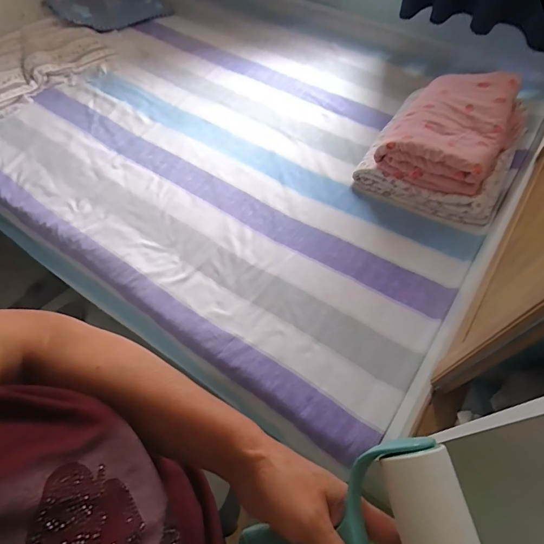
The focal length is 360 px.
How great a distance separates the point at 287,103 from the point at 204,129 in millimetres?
320

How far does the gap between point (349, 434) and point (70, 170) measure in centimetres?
116.3

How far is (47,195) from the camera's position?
111.7cm

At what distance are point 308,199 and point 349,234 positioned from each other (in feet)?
0.55

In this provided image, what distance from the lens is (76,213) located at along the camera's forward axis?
42.15 inches

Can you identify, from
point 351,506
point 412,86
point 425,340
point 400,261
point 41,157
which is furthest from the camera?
point 412,86

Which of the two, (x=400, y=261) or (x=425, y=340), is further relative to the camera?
(x=400, y=261)

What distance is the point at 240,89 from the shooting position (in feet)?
4.54

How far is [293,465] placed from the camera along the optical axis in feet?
0.85

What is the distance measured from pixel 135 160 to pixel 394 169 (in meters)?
0.85

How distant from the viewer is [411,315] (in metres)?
0.88

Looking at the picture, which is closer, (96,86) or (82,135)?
(82,135)

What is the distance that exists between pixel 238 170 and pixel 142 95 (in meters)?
0.50

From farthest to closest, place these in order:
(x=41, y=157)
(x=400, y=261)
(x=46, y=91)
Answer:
(x=46, y=91) → (x=41, y=157) → (x=400, y=261)

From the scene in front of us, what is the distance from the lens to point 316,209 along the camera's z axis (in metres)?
1.09

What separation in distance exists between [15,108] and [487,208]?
63.35 inches

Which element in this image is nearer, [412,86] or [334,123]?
[334,123]

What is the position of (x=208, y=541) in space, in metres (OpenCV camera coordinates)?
(-0.060, 0.253, 0.338)

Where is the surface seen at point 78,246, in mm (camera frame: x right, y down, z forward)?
(-557, -72, 1035)

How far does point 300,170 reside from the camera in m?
1.15

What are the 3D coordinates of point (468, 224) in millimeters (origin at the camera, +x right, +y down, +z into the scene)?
(570, -139, 1041)

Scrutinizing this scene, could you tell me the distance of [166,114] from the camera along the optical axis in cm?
130.9

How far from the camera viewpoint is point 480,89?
107.5 centimetres
